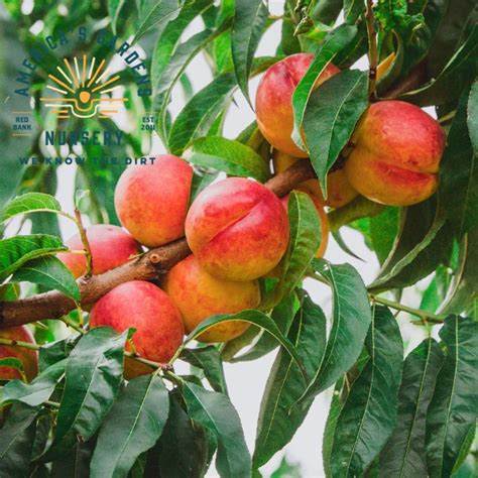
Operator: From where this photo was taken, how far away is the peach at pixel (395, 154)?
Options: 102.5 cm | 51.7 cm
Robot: 102.5 cm
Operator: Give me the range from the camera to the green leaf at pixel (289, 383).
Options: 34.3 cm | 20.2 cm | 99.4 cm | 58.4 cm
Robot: 99.4 cm
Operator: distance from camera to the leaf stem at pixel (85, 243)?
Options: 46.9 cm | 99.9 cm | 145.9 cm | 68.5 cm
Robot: 99.9 cm
